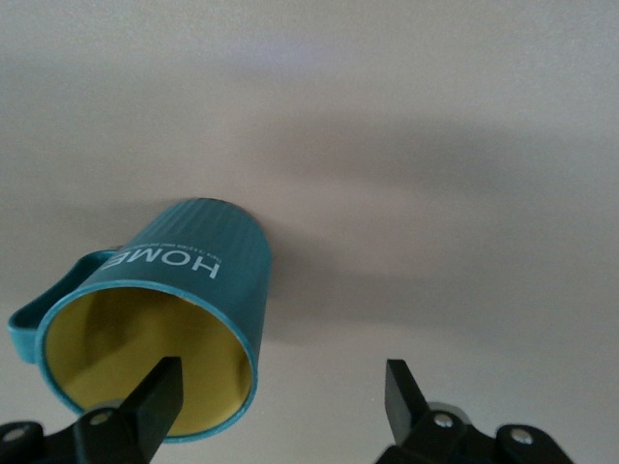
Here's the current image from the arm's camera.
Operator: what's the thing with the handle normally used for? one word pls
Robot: Drinking
Operator: Verify: the surface at (522, 405) has smaller depth from the camera than the surface at (417, 138). Reply YES or NO.
Robot: NO
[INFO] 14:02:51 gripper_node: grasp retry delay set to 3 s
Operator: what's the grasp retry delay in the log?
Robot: The grasp retry delay is 3 s.
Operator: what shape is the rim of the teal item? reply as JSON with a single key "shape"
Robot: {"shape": "round"}
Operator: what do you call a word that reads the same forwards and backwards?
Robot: It's called a palindrome.
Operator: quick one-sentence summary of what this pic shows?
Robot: A teal mug with a yellow inside and the word HOME on it lies on its side on a plain pale surface, with two black gripper fingers at the bottom of the view.
Operator: In this picture, how far from the camera is the cup located at (198, 275)?
Robot: 5.5 in
Operator: If I drew a straight line from the surface at (154, 168) to the surface at (417, 138), how long would it be?
Robot: 5.6 in
Operator: Calculate the distance from the surface at (522, 405) to the cup located at (198, 275).
Robot: 10.5 in
